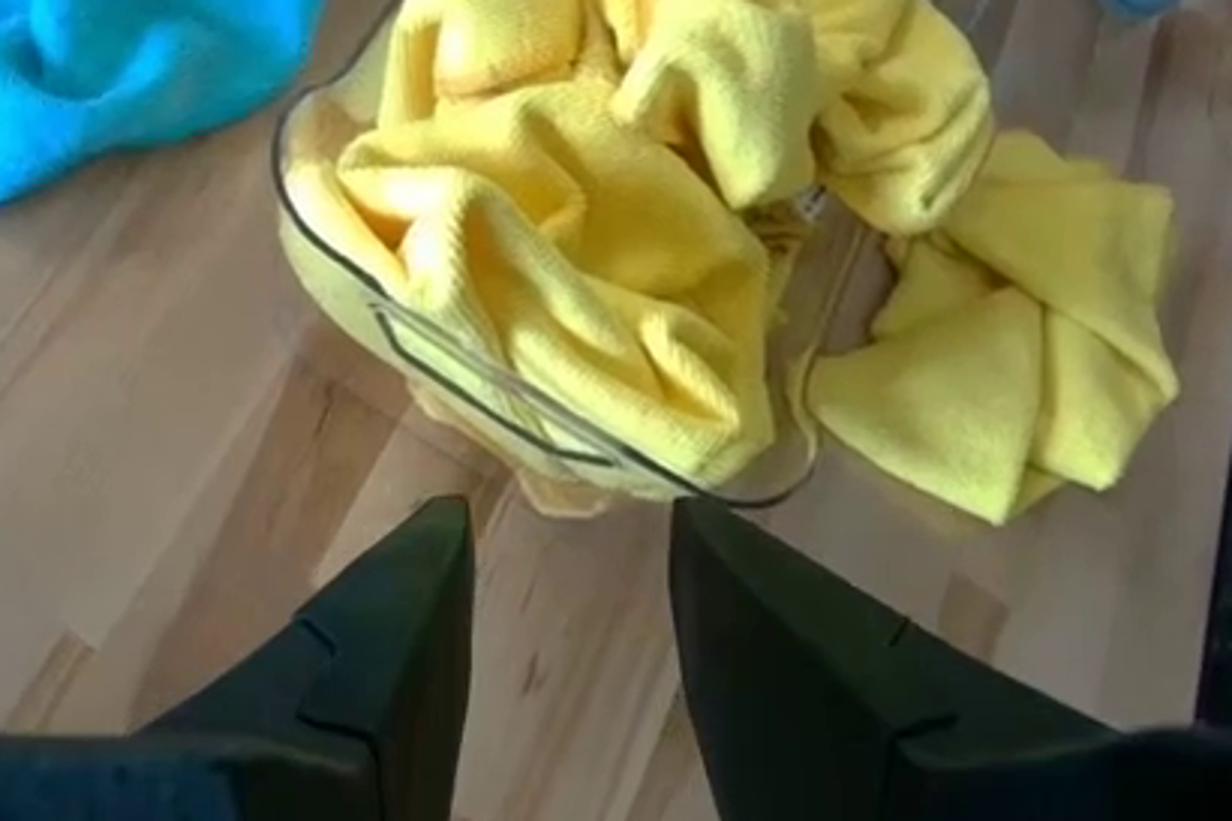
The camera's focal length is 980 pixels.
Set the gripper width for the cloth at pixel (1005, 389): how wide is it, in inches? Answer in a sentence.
The width across the cloth at pixel (1005, 389) works out to 5.0in.
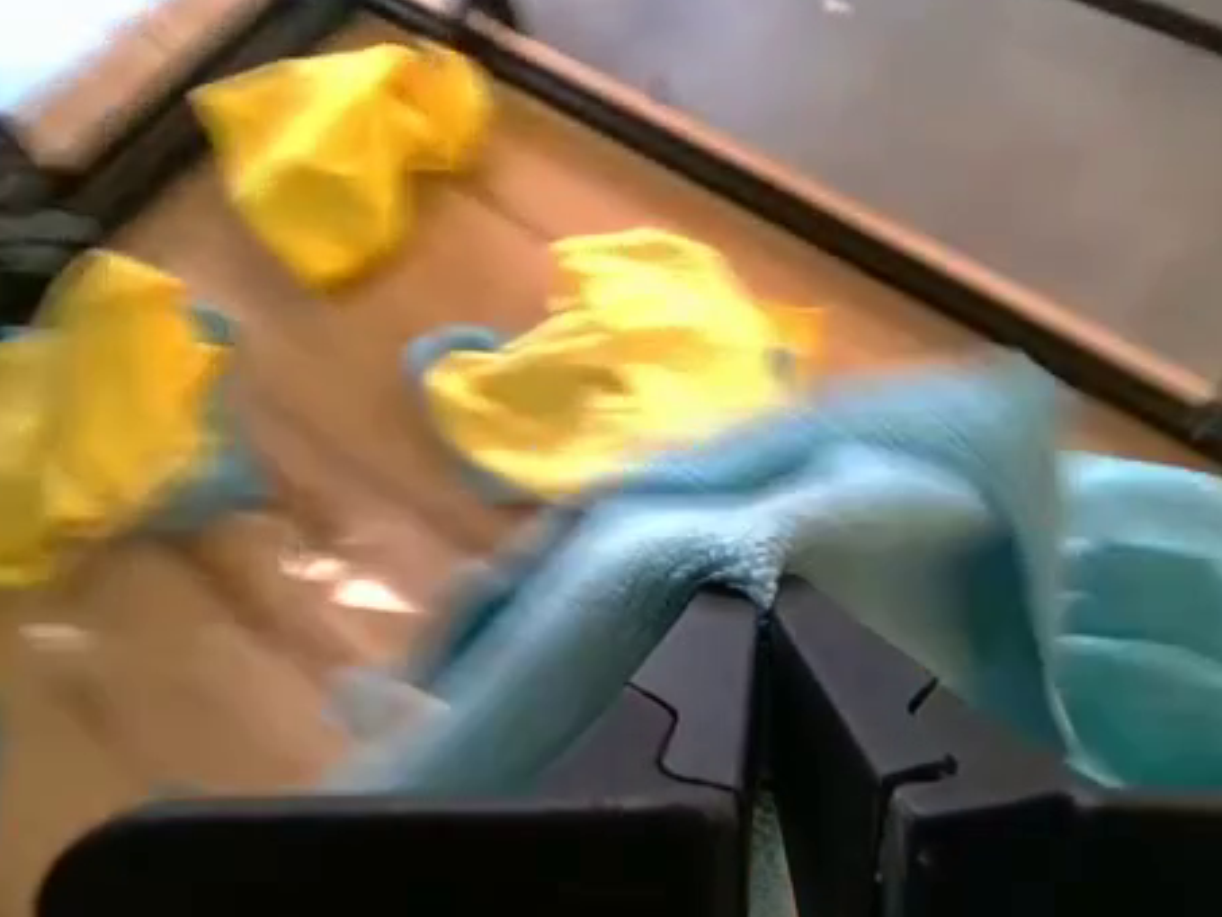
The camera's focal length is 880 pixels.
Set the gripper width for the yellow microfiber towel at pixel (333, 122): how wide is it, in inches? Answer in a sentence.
The width across the yellow microfiber towel at pixel (333, 122) works out to 7.7in.
